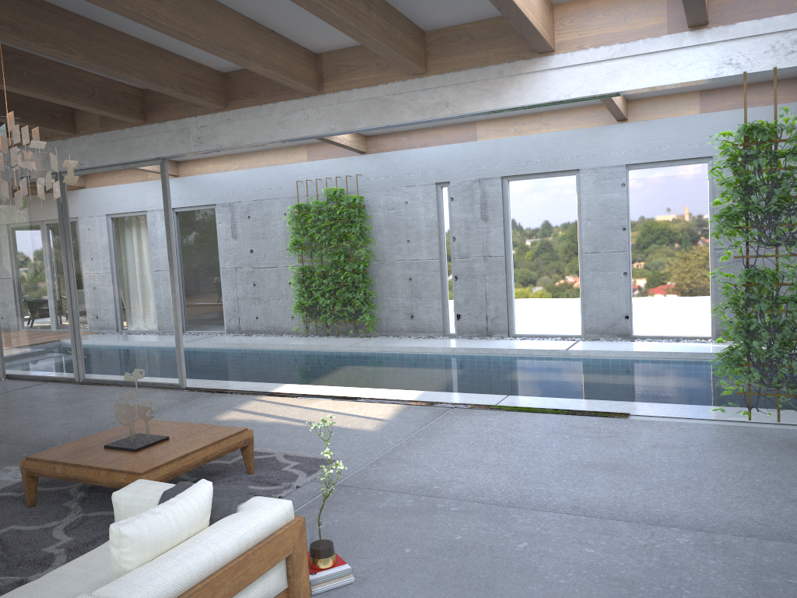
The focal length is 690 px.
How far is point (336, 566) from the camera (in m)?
3.412
